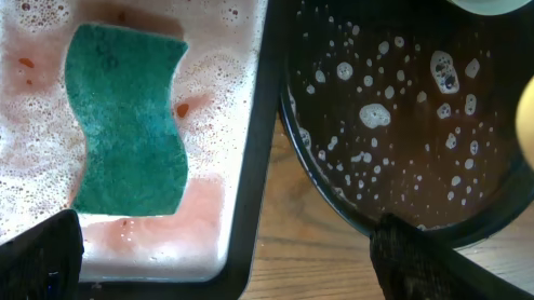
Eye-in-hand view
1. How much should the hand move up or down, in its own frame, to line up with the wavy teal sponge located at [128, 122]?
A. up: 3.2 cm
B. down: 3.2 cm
B
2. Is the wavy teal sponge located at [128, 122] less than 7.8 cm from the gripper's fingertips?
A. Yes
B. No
B
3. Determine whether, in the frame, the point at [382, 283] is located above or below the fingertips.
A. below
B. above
A
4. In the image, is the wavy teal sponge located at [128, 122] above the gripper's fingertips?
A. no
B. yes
B
